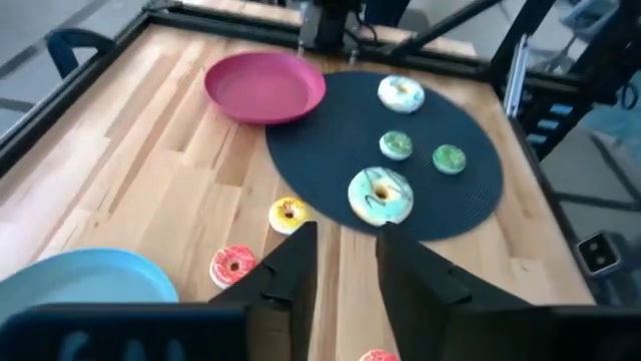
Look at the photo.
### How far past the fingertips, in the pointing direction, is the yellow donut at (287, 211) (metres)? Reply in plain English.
The approach-axis offset between the TCP and the yellow donut at (287, 211) is 0.261 m.

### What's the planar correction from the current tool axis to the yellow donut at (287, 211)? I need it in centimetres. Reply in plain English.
To center the yellow donut at (287, 211) on the tool axis, the gripper moves 5.3 cm left and 11.0 cm down.

